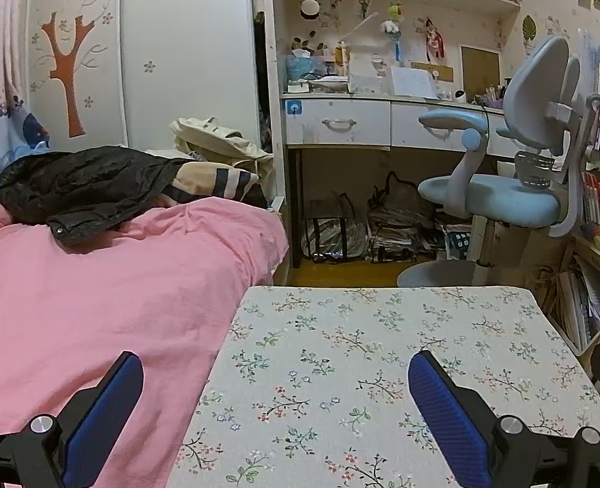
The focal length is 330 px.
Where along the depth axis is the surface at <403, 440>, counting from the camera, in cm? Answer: 27.0
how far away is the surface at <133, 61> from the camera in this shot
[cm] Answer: 109.4
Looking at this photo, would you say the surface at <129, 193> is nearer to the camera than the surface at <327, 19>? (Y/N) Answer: Y
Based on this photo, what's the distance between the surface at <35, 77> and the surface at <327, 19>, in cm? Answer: 151.6
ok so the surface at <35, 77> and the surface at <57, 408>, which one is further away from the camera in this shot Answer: surface at <35, 77>
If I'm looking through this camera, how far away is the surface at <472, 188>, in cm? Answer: 72.2
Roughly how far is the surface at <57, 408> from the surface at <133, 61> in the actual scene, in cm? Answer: 135.2
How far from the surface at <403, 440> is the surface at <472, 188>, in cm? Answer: 64.2
